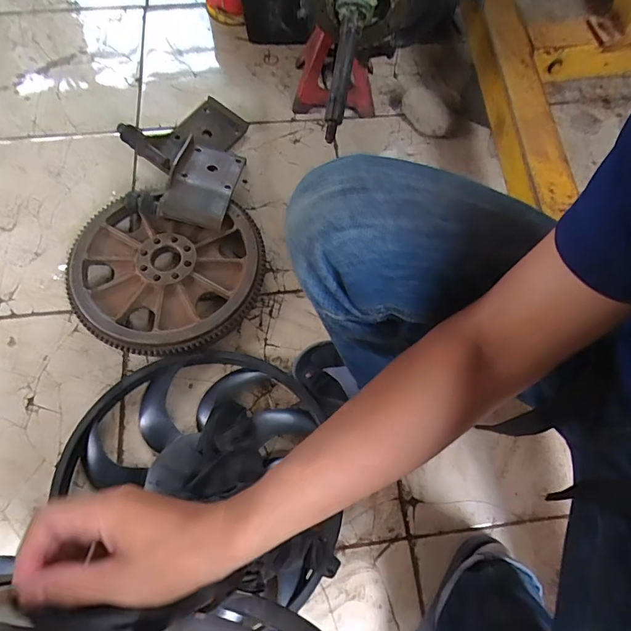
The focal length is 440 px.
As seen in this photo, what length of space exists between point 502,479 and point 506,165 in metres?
0.51

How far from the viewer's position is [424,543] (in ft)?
2.03

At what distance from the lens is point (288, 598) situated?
0.57m

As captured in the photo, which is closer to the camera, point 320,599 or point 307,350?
point 320,599

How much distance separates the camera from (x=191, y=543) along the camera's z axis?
0.28m

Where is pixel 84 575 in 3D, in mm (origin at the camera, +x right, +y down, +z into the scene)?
(-140, 157, 267)

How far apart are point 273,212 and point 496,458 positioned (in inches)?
21.96

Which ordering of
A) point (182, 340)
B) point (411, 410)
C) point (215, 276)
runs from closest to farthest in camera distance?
point (411, 410), point (182, 340), point (215, 276)

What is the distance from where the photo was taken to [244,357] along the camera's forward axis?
69.1cm

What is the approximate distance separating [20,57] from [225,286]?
0.71 meters

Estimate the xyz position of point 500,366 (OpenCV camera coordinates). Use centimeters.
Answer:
(13.0, 3.6, 31.2)

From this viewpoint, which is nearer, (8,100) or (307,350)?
(307,350)

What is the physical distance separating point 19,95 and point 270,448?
87.8cm

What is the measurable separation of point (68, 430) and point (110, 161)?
51.0 centimetres

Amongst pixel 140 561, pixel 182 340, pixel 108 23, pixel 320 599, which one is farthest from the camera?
pixel 108 23

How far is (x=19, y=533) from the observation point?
60.0cm

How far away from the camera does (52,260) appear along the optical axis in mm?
762

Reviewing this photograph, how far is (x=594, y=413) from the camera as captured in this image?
0.38 metres

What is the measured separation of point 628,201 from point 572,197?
1.600 ft

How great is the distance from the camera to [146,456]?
65.1cm

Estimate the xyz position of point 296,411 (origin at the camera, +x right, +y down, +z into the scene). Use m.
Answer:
(-0.030, 0.148, 0.680)

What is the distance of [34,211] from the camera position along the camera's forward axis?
801 mm

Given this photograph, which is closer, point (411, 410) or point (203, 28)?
point (411, 410)
